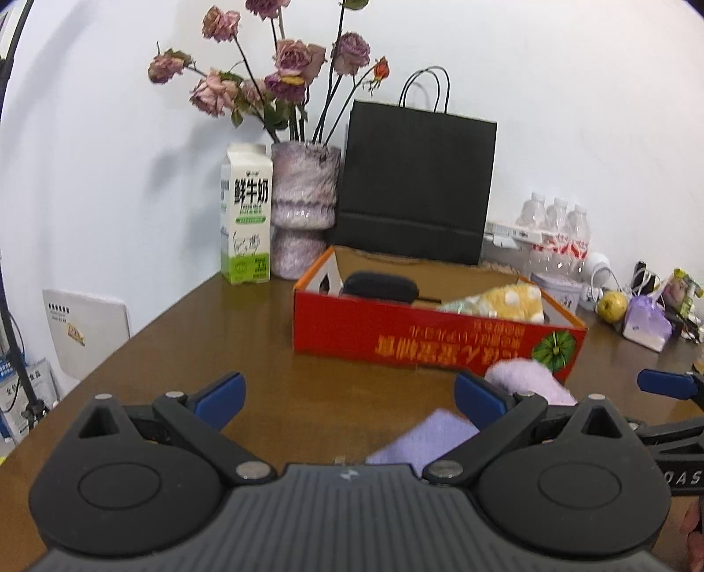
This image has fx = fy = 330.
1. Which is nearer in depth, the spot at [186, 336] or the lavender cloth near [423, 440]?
The lavender cloth near [423, 440].
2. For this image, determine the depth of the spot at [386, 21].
About 502 mm.
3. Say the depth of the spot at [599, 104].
About 512 mm.
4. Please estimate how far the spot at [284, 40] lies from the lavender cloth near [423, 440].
About 509 mm.
